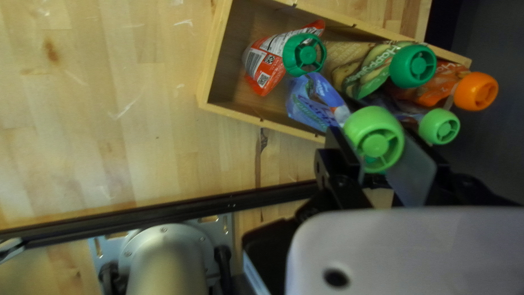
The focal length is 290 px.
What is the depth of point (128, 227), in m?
0.36
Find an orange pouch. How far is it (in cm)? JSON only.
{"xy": [262, 62], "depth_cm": 26.0}
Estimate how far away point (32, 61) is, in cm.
28.9
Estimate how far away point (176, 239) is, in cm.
38.6
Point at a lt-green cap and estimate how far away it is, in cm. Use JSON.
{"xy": [439, 126], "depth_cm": 25.0}
